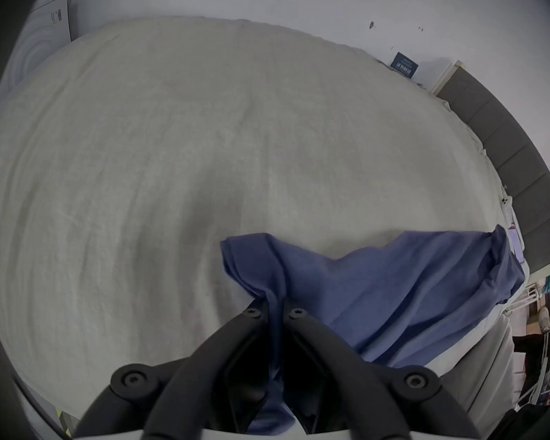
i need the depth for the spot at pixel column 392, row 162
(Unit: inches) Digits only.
10.0
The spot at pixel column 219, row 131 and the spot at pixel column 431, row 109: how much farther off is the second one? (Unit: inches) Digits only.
12.9
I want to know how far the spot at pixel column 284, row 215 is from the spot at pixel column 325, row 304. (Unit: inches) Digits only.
3.1
